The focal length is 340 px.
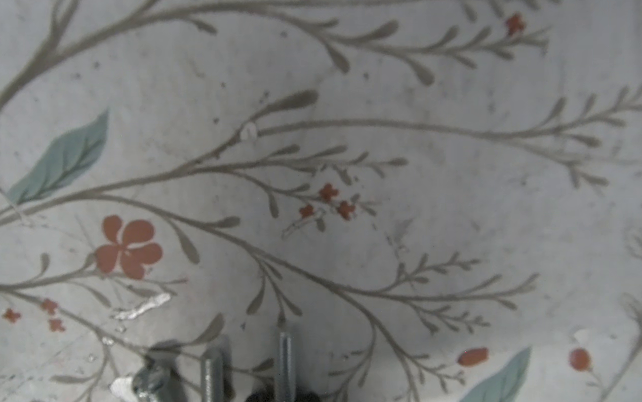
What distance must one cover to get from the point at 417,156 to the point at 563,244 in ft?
0.15

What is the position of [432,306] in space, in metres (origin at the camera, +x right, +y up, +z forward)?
(0.029, -0.026, 0.092)

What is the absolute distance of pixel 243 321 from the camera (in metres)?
0.09

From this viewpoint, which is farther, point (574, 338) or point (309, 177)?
point (574, 338)

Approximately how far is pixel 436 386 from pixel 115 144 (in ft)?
0.34

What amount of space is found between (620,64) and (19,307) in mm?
150

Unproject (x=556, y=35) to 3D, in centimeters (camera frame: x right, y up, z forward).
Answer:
(5.0, 3.3, 7.9)

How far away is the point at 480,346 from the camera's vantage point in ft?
0.32

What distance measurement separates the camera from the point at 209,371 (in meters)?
0.09

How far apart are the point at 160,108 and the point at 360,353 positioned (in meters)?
0.08

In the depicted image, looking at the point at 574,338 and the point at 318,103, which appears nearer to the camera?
the point at 318,103

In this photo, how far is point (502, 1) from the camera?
76 millimetres

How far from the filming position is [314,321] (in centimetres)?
8.9

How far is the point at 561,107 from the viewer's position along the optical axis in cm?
8.4

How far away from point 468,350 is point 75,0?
121mm

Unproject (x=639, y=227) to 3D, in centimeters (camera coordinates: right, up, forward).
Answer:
(8.0, -0.7, 9.4)

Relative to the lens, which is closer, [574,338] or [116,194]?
[116,194]

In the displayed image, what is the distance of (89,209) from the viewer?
0.07 meters

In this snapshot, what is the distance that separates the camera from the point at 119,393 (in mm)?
86

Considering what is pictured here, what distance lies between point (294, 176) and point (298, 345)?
0.141 ft

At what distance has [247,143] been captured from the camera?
7.6 centimetres
